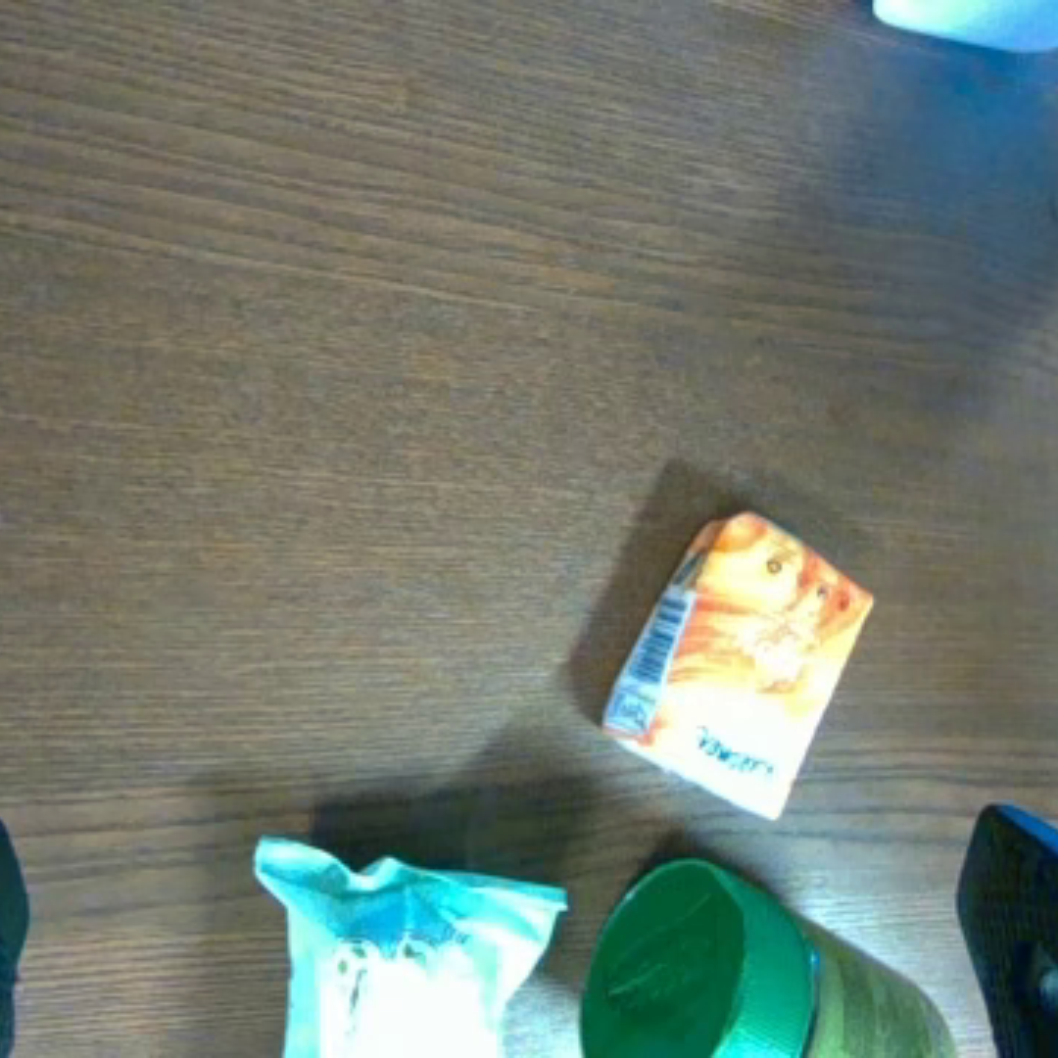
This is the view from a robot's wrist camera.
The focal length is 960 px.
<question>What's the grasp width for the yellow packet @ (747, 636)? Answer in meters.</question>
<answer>That'd be about 0.057 m.</answer>
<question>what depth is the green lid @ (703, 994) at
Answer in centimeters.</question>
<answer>Estimated at 23.8 cm.</answer>
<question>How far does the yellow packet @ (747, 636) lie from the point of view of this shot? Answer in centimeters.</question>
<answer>About 27.3 cm.</answer>
